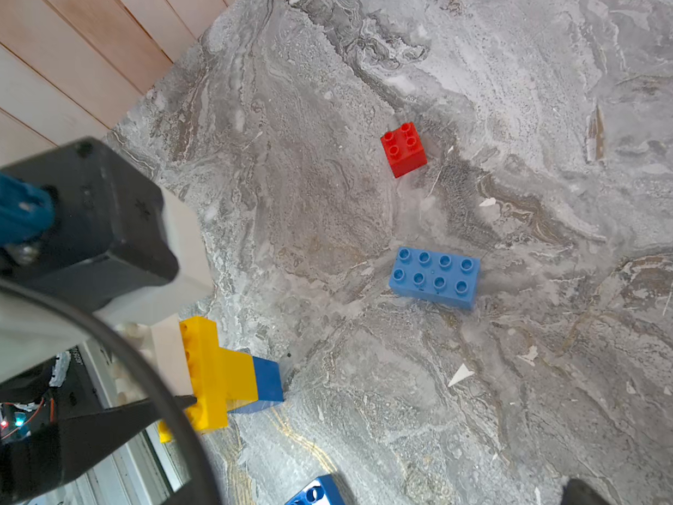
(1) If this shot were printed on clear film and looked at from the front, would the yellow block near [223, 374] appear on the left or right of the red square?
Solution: Left.
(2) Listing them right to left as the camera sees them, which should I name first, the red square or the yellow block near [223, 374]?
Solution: The red square.
